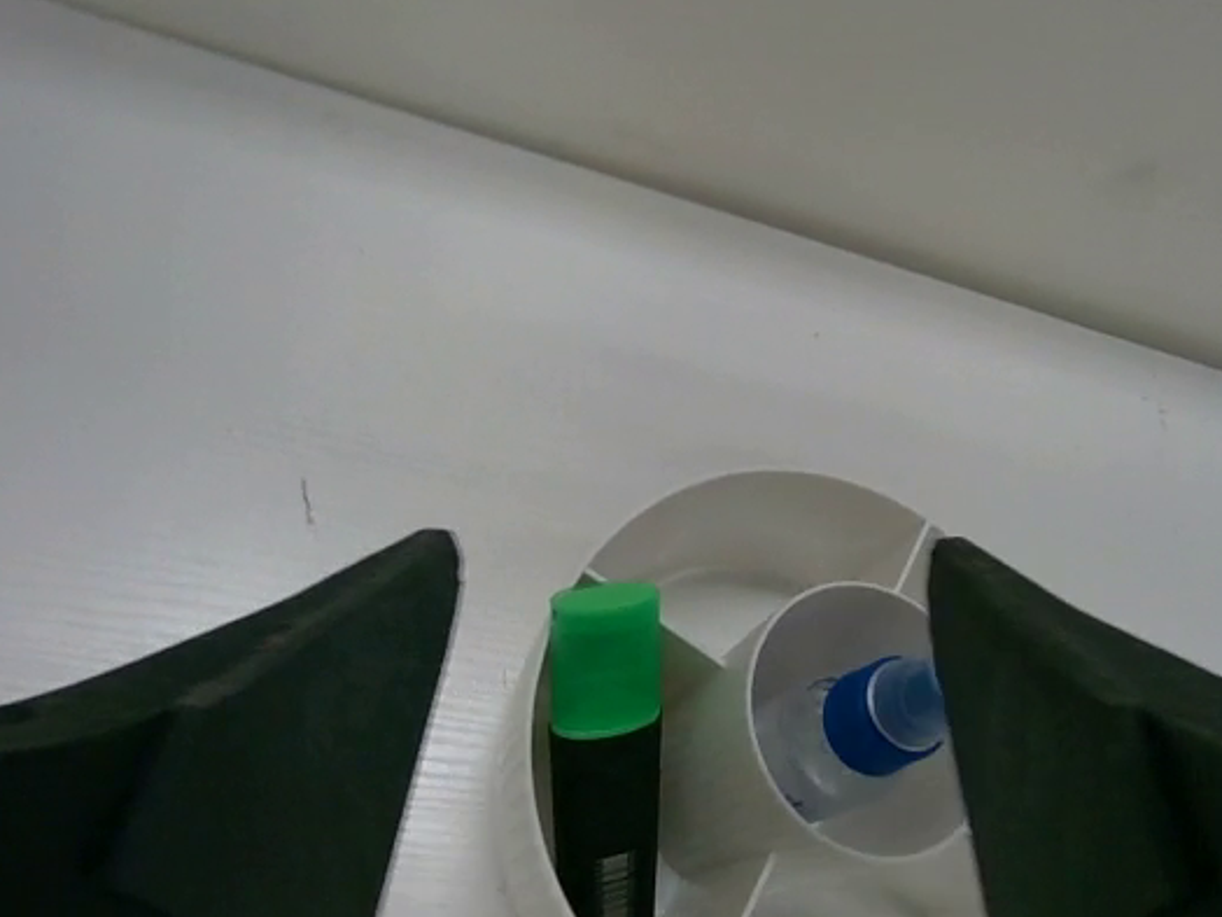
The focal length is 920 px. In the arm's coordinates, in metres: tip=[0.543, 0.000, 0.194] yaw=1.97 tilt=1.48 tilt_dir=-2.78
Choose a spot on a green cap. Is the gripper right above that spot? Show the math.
Green cap: at (607, 633)
Where the gripper would land: (581, 699)
Error right in the picture ≈ 0.004 m
Error up in the picture ≈ 0.014 m
Picture right, in the arm's axes = (cos(yaw), sin(yaw)) = (cos(1.97), sin(1.97)) = (-0.389, 0.921)
Picture up, in the arm's axes = (-sin(yaw), cos(yaw)) = (-0.921, -0.389)
Move = error right × picture right + error up × picture up = 0.004 × (-0.389, 0.921) + 0.014 × (-0.921, -0.389) = (-0.014, -0.002) m
Target = tip + move = (0.543, 0.000) + (-0.014, -0.002) = (0.529, -0.002) m
Length of the move = √((-0.014)² + (-0.002)²) = 0.014 m
Lined up (within 0.02 m)? 0.014 < 0.02, so yes
